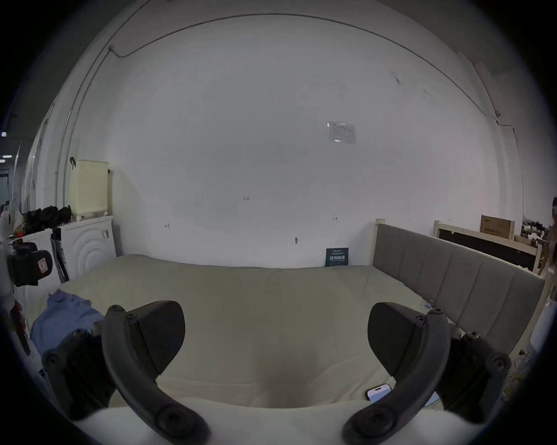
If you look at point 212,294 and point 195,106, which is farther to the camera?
point 195,106

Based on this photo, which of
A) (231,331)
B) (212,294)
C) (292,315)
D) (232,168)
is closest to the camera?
(231,331)

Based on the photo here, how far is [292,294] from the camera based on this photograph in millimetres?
738

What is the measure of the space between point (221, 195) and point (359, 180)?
96.4 cm

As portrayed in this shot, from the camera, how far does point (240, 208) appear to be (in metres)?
1.07

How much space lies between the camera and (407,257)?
0.69 metres

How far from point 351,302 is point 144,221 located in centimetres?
150.8

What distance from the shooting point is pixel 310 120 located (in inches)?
39.46

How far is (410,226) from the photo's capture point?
113.0 cm

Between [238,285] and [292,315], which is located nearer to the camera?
[292,315]

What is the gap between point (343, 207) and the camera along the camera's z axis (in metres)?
1.09

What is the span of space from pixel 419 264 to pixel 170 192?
159.2 cm

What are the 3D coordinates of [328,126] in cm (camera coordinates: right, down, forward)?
(35.5, -68.5, 101.2)

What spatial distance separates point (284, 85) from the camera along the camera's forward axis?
950mm

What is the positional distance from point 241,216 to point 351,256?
84.3 centimetres

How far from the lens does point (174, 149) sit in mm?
982

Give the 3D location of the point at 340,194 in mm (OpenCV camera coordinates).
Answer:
(427, -197, 1080)

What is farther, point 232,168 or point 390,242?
point 232,168

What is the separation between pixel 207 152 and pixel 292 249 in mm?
895

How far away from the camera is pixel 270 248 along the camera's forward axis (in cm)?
110.9

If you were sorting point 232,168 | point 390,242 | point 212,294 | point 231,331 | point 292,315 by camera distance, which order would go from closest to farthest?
point 231,331 < point 292,315 < point 212,294 < point 390,242 < point 232,168

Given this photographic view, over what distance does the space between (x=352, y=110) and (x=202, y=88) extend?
118.1cm

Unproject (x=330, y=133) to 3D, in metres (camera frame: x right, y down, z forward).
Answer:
(0.365, -0.631, 1.020)
